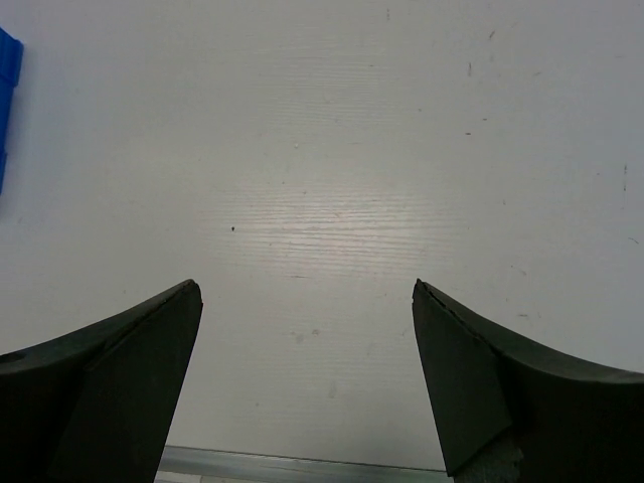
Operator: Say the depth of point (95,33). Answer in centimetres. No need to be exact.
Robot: 44 centimetres.
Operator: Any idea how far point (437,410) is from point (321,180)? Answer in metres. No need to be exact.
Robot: 0.29 metres.
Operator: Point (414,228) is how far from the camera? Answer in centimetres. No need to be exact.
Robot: 36 centimetres.
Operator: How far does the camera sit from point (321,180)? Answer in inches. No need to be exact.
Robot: 15 inches.
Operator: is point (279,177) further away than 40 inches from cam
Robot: No.
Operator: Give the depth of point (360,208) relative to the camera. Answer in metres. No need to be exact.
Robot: 0.37 metres.
